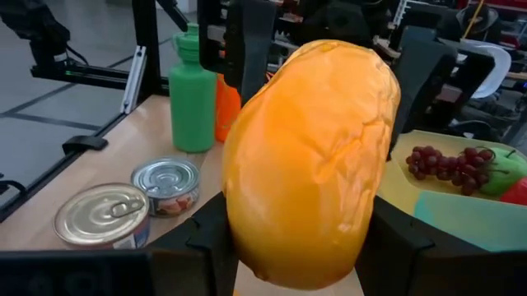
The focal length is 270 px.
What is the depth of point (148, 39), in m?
0.559
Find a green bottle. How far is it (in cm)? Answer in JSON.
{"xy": [191, 80], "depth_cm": 38.3}
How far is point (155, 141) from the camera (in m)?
0.463
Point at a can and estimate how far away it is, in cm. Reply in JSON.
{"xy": [101, 219], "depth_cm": 26.5}
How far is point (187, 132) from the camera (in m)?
0.429
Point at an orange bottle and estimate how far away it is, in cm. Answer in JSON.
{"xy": [227, 97], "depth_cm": 44.0}
